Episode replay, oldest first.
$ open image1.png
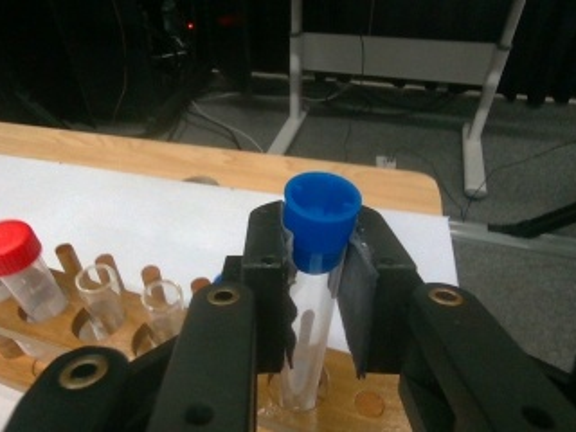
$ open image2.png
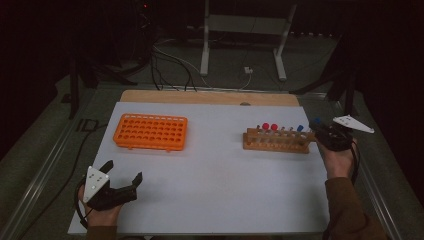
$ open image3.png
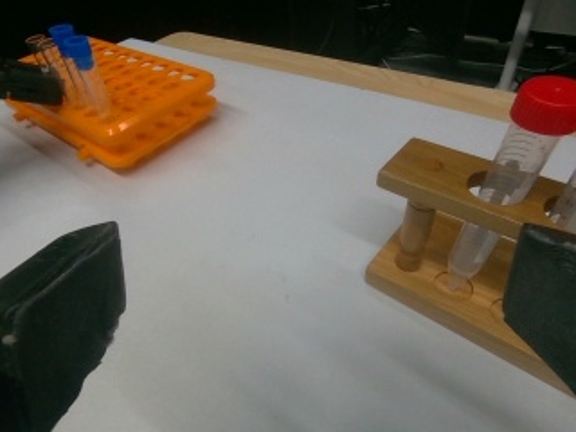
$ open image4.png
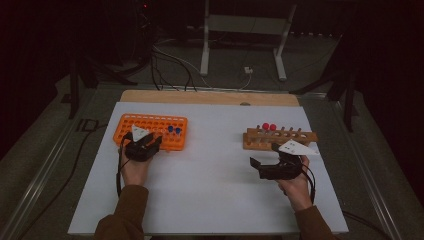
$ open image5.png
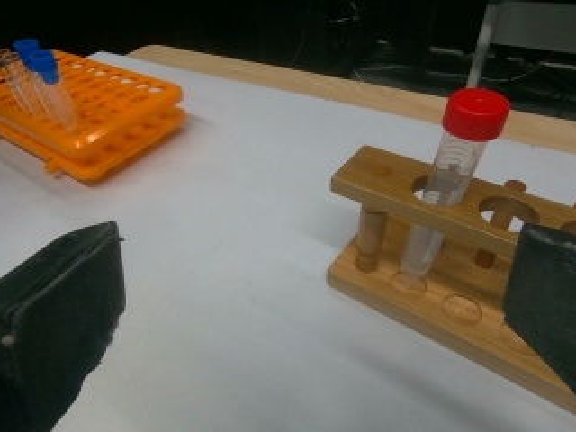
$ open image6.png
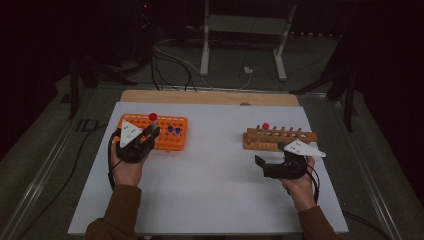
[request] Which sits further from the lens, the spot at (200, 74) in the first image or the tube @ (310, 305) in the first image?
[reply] spot at (200, 74) in the first image
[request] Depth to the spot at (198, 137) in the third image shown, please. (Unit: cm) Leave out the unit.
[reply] 37
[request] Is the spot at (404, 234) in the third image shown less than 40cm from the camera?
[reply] yes
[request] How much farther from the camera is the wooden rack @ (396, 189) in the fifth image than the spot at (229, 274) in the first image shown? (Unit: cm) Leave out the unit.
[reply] 10
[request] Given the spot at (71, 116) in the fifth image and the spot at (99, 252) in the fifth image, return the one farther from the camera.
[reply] spot at (71, 116) in the fifth image
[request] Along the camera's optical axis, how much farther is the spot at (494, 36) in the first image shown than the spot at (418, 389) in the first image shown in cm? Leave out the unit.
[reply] 155
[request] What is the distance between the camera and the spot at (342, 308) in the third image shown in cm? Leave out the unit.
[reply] 23
